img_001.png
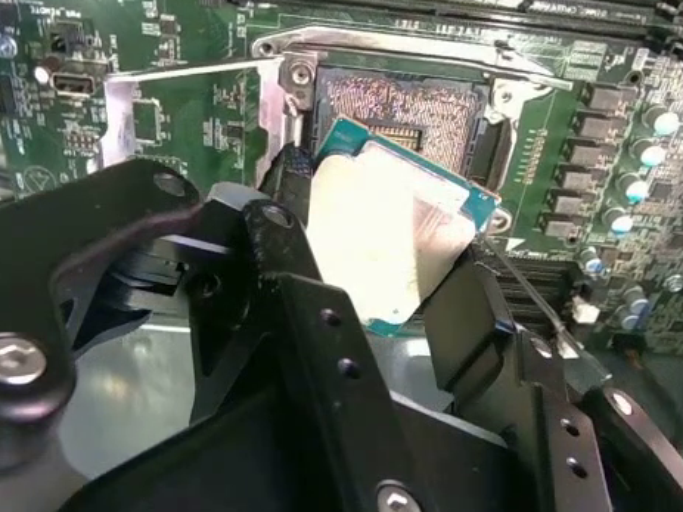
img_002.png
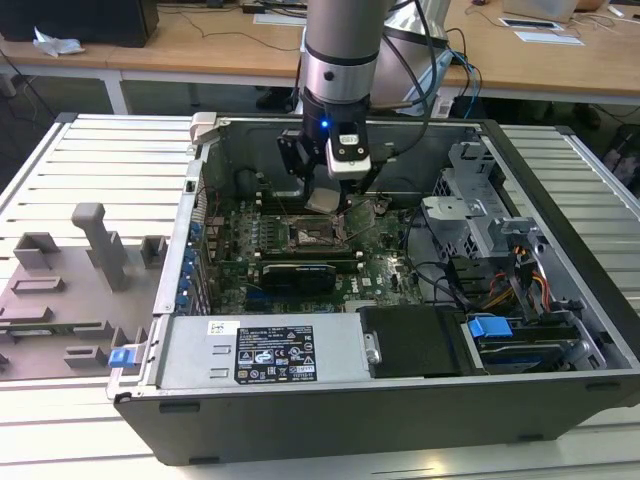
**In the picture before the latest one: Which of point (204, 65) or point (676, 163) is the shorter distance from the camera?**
Point (204, 65), I think.

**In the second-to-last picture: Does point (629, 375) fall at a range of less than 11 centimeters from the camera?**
no

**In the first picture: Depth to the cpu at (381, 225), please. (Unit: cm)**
14.2 centimeters from the camera.

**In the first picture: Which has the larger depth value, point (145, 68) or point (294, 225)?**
Point (145, 68) is farther.

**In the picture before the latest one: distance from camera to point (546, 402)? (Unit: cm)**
It's roughly 9.6 centimeters from the lens.

